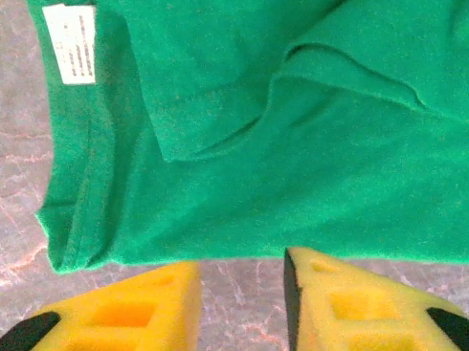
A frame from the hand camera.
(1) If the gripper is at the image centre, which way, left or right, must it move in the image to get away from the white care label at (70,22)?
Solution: right
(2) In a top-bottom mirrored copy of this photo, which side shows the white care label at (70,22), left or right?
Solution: left
